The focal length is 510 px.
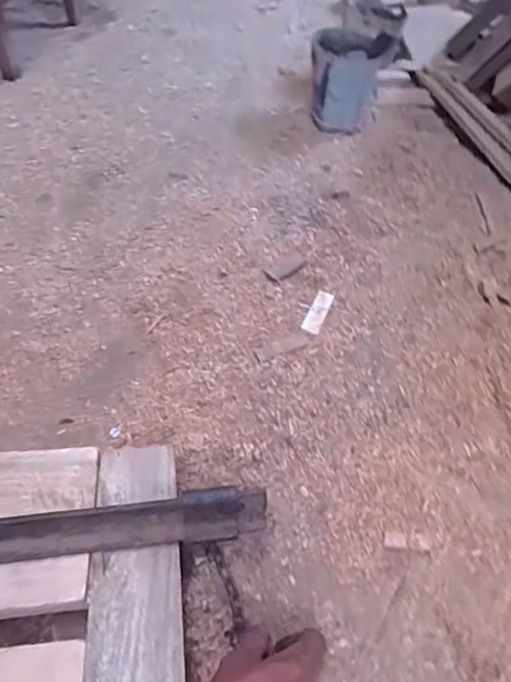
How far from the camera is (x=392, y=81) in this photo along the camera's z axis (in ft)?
4.104

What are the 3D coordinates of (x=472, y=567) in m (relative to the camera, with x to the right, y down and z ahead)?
(0.213, 0.222, 0.502)

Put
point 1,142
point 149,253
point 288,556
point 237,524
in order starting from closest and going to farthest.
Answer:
point 237,524 < point 288,556 < point 149,253 < point 1,142

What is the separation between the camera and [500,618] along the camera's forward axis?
47.3cm

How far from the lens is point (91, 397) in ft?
2.235

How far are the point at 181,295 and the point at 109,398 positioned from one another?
0.654 ft

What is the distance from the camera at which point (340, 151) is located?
1089 millimetres

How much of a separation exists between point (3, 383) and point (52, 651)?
15.21 inches

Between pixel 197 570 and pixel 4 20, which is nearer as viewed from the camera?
pixel 197 570

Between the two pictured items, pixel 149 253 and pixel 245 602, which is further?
pixel 149 253

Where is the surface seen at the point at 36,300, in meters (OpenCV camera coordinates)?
(-0.340, -0.062, 0.793)

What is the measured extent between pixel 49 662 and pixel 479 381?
1.803 feet

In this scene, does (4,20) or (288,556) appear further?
(4,20)

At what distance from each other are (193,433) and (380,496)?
9.27 inches

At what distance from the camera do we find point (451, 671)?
45.3cm

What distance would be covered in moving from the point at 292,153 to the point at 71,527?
34.45 inches

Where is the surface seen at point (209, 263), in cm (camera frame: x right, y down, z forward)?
(-7.5, -12.7, 84.1)

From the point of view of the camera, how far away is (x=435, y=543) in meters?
0.520

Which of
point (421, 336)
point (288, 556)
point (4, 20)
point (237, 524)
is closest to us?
point (237, 524)

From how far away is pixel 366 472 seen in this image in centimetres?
59.0

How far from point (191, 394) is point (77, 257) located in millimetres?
347

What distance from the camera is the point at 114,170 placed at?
101.0 cm

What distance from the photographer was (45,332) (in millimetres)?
754
